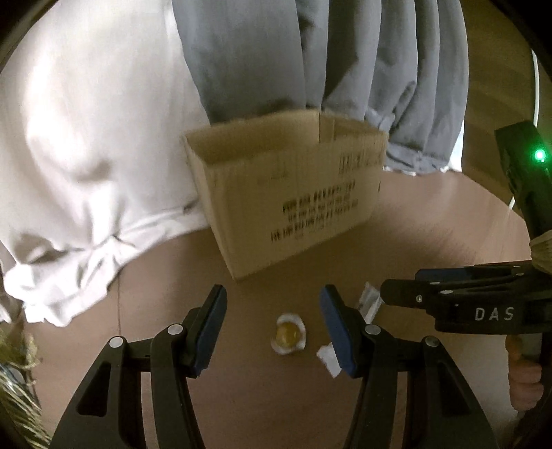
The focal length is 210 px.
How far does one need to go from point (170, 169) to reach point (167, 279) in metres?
0.148

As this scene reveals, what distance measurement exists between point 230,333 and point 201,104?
0.290m

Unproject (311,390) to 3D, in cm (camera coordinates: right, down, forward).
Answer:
(3.4, 14.1, 15.3)

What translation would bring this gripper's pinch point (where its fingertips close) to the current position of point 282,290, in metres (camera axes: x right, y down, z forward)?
(0.011, 0.031, 0.110)

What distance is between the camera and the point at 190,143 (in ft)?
0.828

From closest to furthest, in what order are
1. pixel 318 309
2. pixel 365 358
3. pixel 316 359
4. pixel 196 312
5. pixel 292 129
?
pixel 365 358, pixel 196 312, pixel 316 359, pixel 318 309, pixel 292 129

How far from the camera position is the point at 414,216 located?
1.072ft

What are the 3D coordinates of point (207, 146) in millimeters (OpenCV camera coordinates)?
(-92, -122, 267)

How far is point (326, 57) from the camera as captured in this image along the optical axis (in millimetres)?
245

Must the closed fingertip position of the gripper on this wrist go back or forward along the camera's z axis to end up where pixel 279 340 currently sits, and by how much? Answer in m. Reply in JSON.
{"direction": "forward", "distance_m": 0.057}

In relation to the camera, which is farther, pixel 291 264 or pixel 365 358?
pixel 291 264

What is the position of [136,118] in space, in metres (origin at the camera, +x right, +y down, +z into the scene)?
(-0.151, -0.127, 0.172)

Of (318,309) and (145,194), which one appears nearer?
(318,309)

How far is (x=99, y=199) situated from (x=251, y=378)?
1.040ft

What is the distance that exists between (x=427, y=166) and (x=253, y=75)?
51.4 centimetres

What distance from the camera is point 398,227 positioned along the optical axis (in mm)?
308

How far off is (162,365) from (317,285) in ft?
0.685

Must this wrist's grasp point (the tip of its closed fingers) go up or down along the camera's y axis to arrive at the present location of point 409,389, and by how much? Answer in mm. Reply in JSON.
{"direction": "down", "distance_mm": 24}

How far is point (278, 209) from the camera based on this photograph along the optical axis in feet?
0.689

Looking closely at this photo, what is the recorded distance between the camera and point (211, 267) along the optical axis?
274 mm

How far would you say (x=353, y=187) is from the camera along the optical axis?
0.245 m

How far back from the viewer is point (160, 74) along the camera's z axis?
0.527ft

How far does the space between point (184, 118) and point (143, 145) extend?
64 mm

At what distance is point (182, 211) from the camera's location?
0.329 metres

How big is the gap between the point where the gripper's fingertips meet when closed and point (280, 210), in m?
0.101

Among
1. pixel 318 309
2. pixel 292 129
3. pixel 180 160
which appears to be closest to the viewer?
pixel 318 309

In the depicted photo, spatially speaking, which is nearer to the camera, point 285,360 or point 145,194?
point 285,360
